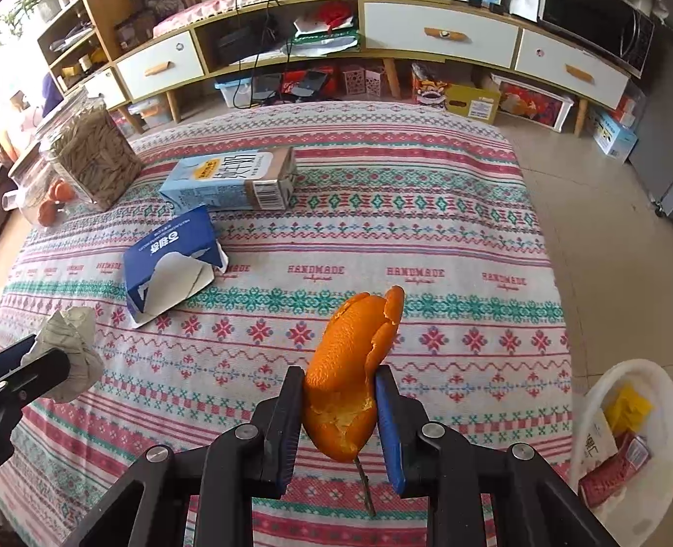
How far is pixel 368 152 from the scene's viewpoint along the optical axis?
0.914ft

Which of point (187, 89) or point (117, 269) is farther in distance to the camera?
point (187, 89)

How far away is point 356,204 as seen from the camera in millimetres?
244

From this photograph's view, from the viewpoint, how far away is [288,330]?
19.5 centimetres

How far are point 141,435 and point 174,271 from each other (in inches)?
5.04

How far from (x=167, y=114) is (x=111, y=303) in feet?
3.945

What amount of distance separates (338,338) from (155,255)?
182mm

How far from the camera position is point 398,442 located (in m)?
0.073

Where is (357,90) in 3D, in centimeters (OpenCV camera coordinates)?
(7.6, -67.7, 95.7)

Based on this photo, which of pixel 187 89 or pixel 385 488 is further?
pixel 187 89

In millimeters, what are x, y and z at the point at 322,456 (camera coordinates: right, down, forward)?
(-9, 106, 151)

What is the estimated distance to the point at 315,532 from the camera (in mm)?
125

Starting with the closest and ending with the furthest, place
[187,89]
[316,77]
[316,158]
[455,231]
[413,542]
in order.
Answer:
[413,542] < [455,231] < [316,158] < [316,77] < [187,89]

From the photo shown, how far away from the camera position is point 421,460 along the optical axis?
6.7 centimetres

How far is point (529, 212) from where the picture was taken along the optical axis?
0.238 m

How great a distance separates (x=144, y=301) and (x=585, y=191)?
108.6cm

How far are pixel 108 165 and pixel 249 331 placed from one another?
0.283 meters

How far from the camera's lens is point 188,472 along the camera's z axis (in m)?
0.061

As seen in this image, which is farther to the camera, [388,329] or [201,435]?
[201,435]

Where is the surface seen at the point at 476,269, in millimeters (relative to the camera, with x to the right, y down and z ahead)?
(102, -5, 205)

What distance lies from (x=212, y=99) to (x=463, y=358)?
1401 millimetres

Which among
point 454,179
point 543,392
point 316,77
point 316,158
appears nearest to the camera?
point 543,392

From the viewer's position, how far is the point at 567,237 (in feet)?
1.948
